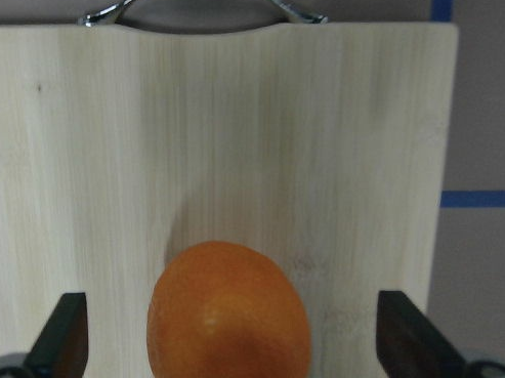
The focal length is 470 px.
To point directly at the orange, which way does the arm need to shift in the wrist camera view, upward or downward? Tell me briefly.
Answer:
The gripper should go down.
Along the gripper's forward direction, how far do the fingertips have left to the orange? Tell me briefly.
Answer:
About 2.8 centimeters.
